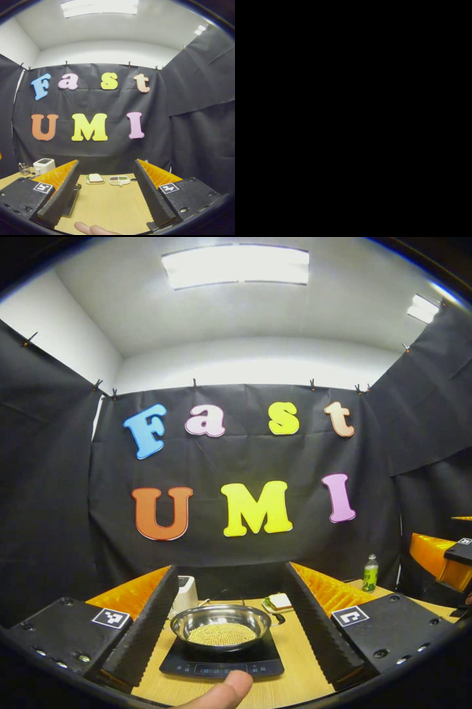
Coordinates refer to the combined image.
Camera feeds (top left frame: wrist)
true distance the small food tray seen at (118, 180) to the white toaster seen at (44, 165) ... 0.592 m
viewer distance to the spot at (175, 147) ... 1.001 m
camera depth of the small food tray seen at (118, 180) ... 0.723 m
straight-line distance the spot at (157, 163) to the sandwich seen at (94, 178) ... 0.709 m
camera range to the sandwich seen at (94, 178) ... 0.701 m
